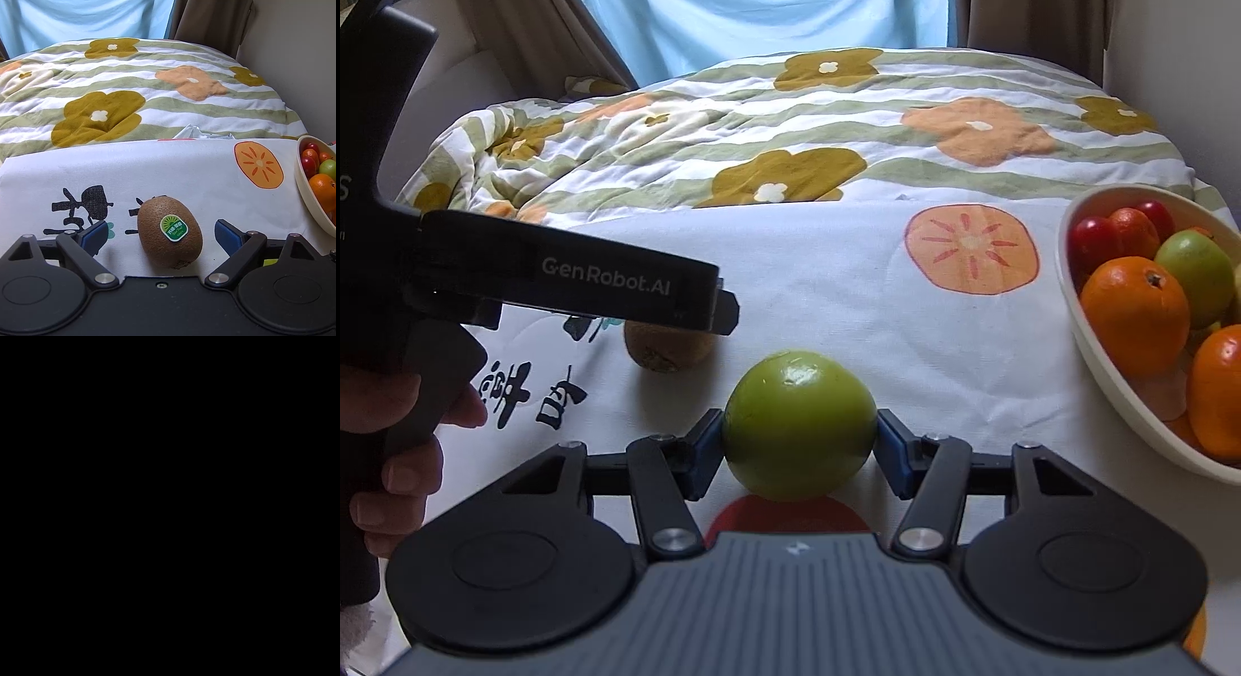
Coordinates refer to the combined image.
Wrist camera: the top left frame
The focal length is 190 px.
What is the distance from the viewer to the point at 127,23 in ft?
3.436

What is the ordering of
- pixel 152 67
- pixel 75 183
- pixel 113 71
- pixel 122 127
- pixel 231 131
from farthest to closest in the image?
pixel 152 67, pixel 113 71, pixel 231 131, pixel 122 127, pixel 75 183

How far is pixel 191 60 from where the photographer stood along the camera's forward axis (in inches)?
32.93

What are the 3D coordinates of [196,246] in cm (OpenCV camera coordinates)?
(2.3, 6.1, 14.0)

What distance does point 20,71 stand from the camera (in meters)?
0.578

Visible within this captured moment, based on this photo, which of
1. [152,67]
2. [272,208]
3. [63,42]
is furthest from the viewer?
[63,42]

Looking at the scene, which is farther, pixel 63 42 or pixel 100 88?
pixel 63 42

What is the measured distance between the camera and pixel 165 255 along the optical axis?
0.132 meters

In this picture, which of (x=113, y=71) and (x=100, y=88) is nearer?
(x=100, y=88)

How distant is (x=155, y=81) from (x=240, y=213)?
60.2cm

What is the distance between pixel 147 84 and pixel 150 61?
223mm

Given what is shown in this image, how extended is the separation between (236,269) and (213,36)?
149.0 cm

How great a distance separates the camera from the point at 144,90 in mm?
605

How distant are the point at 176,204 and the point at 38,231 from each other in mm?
132

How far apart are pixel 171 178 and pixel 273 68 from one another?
117.5 cm

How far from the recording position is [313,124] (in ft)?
2.579

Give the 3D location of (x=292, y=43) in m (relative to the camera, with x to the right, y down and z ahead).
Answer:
(0.708, -0.718, 0.749)

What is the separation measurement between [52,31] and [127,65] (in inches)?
31.33

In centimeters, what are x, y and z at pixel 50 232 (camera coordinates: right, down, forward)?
(-10.8, 5.8, 14.6)

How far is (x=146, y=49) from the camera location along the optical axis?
2.711 feet

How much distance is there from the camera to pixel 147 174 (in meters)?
0.205

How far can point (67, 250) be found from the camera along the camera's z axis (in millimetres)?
75

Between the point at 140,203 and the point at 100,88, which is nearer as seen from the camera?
the point at 140,203
